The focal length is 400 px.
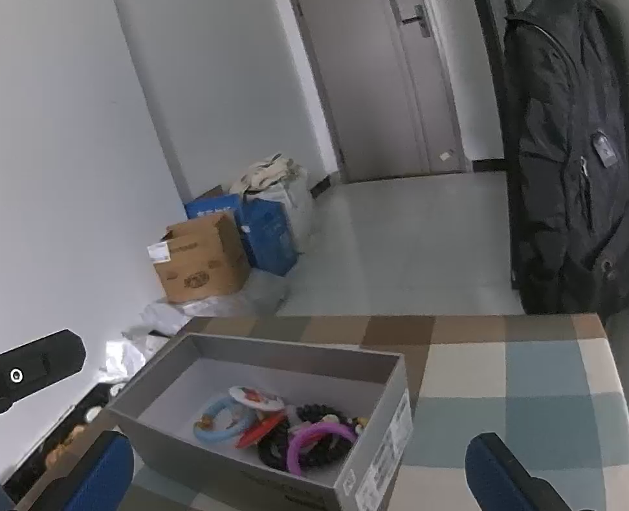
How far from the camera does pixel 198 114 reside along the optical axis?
1603mm

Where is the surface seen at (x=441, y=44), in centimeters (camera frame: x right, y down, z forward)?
(75.4, -130.0, 209.0)

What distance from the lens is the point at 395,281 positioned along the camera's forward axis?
133.3 centimetres

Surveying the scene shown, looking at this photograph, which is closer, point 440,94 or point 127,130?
point 127,130

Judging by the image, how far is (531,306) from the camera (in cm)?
51.4

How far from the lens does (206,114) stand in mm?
1644

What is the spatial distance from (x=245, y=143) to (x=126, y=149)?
75.6 cm

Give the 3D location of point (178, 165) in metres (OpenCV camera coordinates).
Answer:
(-0.528, -0.369, 1.488)

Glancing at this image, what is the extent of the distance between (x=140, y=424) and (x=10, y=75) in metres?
1.19

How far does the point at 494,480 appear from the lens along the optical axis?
0.251 feet

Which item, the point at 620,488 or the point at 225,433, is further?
the point at 225,433

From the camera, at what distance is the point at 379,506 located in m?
0.19

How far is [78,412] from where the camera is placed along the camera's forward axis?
0.94 m

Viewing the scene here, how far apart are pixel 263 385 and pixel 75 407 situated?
981 mm

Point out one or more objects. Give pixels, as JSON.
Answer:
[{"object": "purple ring", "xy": [317, 442]}]

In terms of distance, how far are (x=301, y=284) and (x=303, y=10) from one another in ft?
6.31

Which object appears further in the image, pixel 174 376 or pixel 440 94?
pixel 440 94

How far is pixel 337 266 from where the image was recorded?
155.1 centimetres
